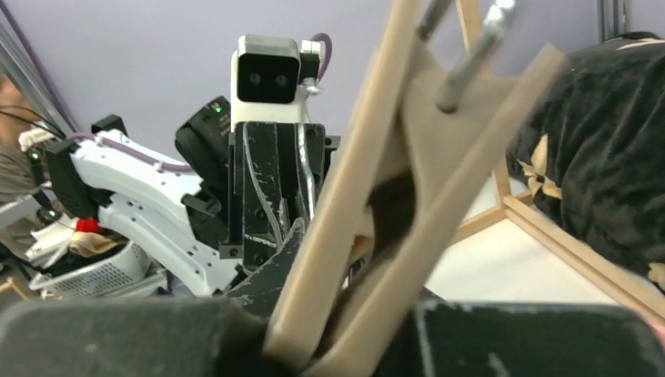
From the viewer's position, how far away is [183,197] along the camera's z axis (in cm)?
40.5

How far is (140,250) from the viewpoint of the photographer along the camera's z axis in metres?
0.930

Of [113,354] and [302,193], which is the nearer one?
[113,354]

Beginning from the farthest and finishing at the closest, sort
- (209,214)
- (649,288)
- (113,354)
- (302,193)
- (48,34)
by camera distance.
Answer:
1. (48,34)
2. (649,288)
3. (209,214)
4. (302,193)
5. (113,354)

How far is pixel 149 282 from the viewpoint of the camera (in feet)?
2.953

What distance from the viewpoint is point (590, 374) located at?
0.030 metres

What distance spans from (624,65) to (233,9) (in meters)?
0.600

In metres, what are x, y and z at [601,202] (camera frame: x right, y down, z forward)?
(0.330, 0.017, 0.475)

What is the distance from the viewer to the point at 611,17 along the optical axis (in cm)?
71.5

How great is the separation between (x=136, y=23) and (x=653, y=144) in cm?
76.7

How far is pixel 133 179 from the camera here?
17.38 inches

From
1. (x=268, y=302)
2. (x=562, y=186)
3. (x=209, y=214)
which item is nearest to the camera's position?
(x=268, y=302)

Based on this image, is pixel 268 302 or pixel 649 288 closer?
pixel 268 302

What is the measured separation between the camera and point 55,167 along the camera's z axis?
1.528 ft

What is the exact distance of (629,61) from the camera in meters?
0.516

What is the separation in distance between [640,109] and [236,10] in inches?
24.07

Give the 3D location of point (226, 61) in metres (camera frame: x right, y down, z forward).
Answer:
(-0.191, -0.230, 0.708)

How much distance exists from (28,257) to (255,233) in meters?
1.382

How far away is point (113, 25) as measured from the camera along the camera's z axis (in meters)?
0.664

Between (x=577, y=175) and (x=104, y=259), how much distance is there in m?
0.948

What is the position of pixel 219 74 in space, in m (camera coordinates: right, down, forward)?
(-0.207, -0.209, 0.718)

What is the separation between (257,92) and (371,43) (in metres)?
0.500

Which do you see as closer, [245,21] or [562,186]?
[562,186]
